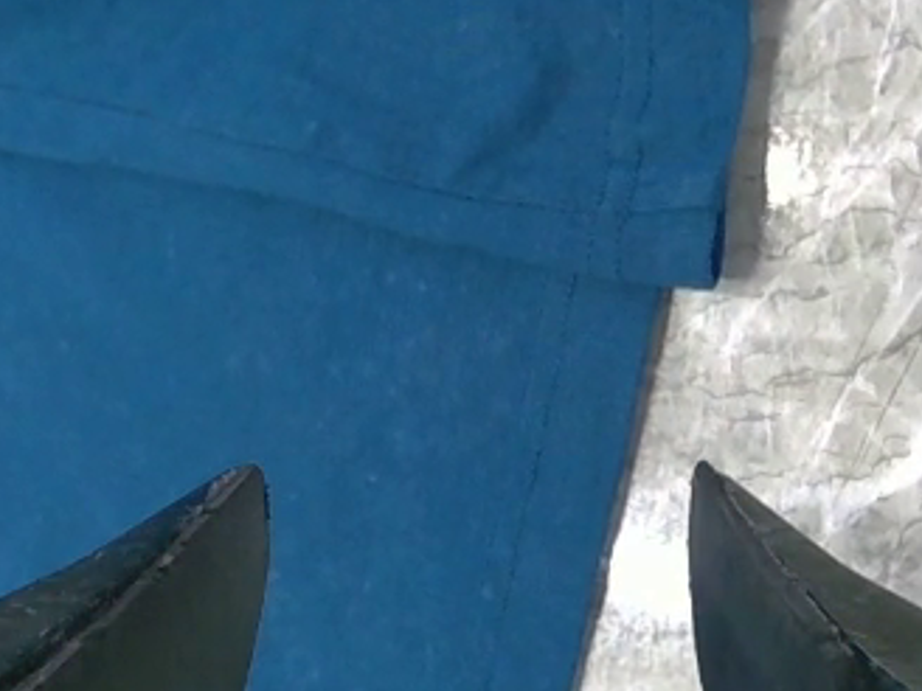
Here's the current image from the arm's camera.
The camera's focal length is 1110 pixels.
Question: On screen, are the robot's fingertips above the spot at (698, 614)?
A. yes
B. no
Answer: A

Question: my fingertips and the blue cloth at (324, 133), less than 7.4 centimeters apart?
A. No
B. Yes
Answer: A

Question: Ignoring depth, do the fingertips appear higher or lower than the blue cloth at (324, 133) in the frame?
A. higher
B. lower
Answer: B

